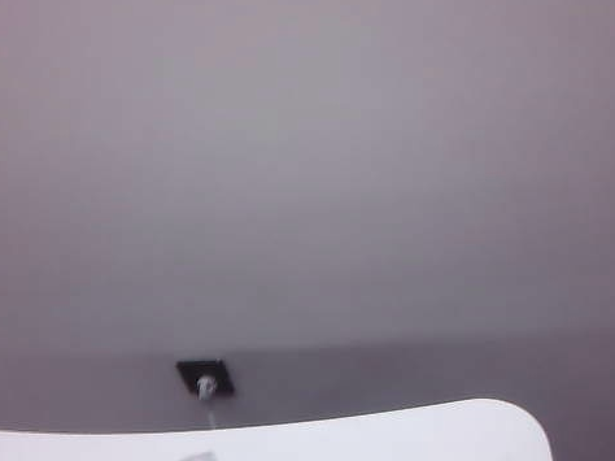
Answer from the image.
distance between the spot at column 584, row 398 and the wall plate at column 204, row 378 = 24.7 inches
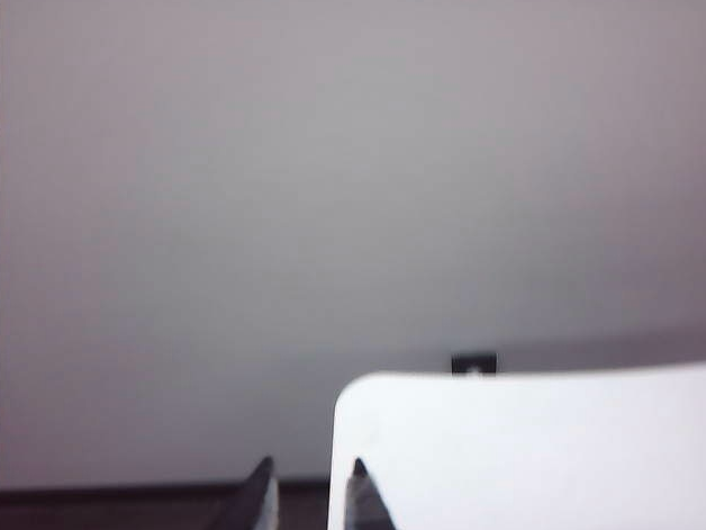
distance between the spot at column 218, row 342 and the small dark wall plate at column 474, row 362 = 19.6 inches
